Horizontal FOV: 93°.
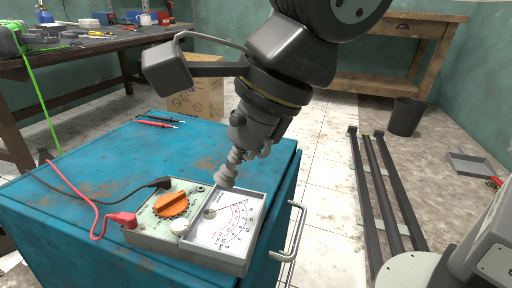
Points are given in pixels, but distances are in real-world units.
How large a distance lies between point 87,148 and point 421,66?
3142 mm

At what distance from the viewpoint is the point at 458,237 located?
3.670ft

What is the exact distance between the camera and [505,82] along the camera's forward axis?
179.8 cm

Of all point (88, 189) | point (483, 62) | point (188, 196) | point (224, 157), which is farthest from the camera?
point (483, 62)

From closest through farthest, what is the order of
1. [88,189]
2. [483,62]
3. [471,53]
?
[88,189] < [483,62] < [471,53]

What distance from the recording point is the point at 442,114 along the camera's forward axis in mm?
2484

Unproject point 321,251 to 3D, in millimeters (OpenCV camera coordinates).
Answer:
(271, 445, 1009)

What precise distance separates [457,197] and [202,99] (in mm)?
1676

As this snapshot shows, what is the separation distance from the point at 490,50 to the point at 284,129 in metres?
2.716

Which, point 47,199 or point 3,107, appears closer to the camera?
point 47,199

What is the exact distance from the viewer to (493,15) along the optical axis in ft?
6.766

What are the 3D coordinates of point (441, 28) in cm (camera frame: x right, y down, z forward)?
(151.1, -94.1, 198.6)

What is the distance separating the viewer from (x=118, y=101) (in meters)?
2.259

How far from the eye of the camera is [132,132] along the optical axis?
519 mm

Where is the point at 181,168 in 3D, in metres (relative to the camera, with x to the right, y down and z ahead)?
(-0.128, 0.042, 0.421)

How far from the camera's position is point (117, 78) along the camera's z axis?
2.220 meters

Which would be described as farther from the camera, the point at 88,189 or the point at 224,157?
the point at 224,157

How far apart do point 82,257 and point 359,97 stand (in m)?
2.933

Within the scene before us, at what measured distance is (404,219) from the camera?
117.8 cm

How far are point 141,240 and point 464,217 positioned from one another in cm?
154.4

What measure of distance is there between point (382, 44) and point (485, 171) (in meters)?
1.624

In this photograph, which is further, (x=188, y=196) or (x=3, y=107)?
(x=3, y=107)

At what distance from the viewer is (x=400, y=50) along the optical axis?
8.571ft
